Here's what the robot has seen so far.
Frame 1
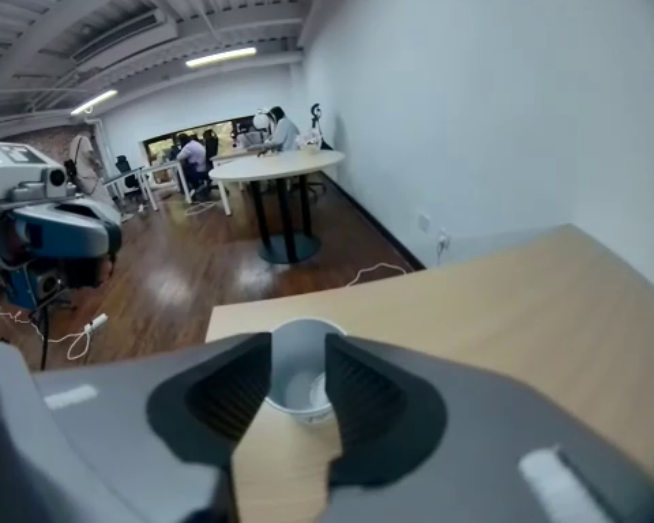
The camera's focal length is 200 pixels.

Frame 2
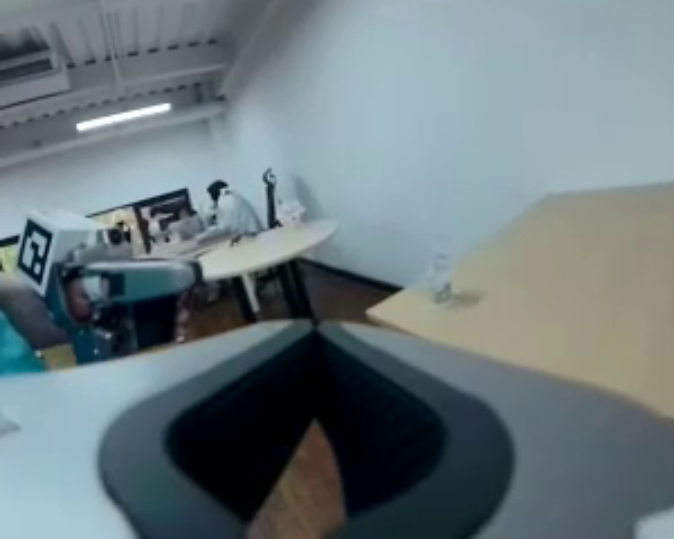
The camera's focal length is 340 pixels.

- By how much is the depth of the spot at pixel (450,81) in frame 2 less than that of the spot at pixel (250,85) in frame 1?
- 6.5 ft
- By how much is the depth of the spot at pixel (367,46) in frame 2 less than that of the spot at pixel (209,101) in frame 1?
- 5.3 ft
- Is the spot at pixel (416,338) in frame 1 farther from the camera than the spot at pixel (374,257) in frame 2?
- no
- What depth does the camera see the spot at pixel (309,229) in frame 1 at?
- ~6.3 ft
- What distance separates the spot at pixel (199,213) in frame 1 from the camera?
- ~8.6 ft
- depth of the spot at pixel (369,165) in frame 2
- ~7.5 ft
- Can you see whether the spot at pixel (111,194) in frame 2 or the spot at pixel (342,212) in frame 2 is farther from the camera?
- the spot at pixel (111,194) in frame 2
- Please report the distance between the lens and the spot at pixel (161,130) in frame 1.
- ~11.2 ft
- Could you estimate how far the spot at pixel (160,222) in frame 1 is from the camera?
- ~8.0 ft
